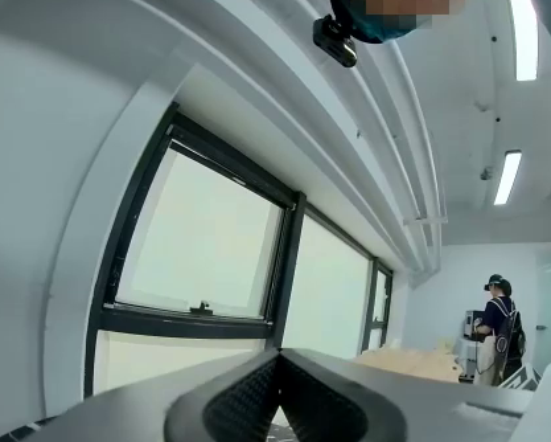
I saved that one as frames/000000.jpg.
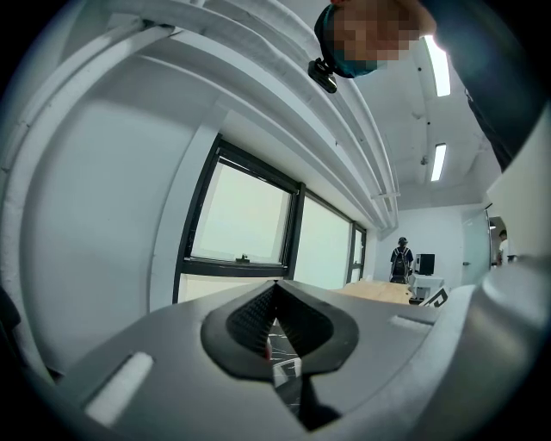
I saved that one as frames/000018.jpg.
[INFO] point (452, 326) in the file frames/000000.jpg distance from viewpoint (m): 2.50
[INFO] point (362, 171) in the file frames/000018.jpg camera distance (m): 1.21
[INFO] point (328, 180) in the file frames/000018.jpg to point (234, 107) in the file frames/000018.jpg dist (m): 1.00
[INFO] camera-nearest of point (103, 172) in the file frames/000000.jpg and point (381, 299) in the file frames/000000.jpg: point (103, 172) in the file frames/000000.jpg
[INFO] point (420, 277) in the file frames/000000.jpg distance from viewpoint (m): 3.21
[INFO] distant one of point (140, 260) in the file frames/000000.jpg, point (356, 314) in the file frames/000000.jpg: point (356, 314) in the file frames/000000.jpg
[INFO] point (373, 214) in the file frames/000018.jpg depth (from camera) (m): 2.36
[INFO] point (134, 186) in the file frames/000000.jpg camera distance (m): 0.65
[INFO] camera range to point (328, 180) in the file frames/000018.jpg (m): 1.19
